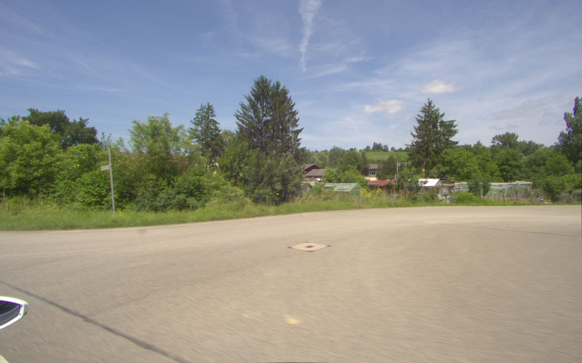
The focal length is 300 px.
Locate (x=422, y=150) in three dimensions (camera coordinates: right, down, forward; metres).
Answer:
(27.35, -7.32, 62.29)

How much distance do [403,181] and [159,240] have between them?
73.1ft

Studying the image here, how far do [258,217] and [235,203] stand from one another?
1520mm

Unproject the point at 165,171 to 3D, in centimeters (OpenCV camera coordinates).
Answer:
(-729, -84, 1725)

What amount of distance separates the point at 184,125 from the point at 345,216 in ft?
34.1

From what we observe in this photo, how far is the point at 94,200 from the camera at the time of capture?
17056 millimetres

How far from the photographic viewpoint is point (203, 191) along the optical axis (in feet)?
54.4

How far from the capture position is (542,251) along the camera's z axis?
6.58 m

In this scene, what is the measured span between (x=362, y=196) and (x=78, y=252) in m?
15.9

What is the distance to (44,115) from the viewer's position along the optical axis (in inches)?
2021

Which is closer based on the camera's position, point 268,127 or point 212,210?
point 212,210

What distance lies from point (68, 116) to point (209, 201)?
189 feet

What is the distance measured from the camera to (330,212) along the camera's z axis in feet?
53.5

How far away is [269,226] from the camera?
10618 mm

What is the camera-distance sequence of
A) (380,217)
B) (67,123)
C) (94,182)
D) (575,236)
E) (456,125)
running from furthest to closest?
1. (456,125)
2. (67,123)
3. (94,182)
4. (380,217)
5. (575,236)

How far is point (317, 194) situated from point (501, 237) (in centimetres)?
1009

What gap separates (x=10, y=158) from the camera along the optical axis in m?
18.6

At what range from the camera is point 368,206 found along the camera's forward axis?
19311 millimetres

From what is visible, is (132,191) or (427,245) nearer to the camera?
(427,245)

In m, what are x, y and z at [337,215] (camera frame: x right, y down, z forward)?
(2.28, 1.35, 14.59)

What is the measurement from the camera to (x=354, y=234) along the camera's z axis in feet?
29.5

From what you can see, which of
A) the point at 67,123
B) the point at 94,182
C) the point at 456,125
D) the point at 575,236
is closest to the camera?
the point at 575,236

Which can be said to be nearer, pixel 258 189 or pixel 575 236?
pixel 575 236
